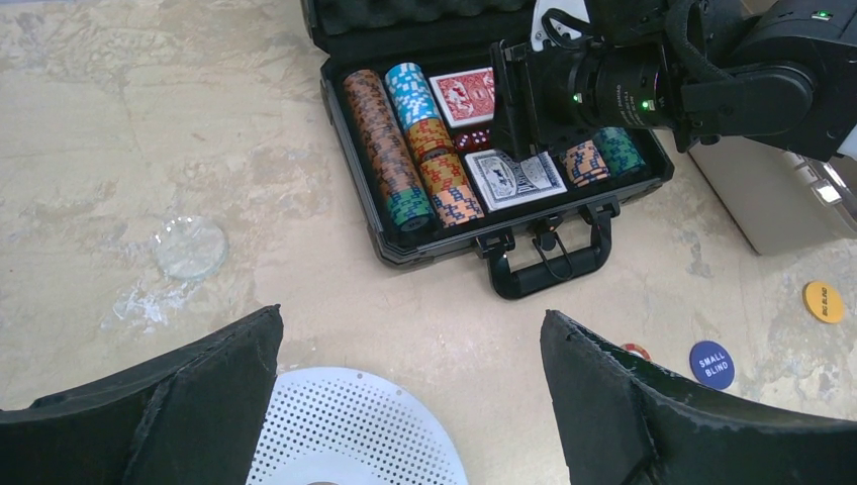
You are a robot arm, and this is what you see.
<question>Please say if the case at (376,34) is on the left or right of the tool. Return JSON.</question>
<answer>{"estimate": "left"}</answer>
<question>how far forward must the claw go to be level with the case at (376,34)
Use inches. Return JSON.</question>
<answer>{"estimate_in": 14.2}</answer>
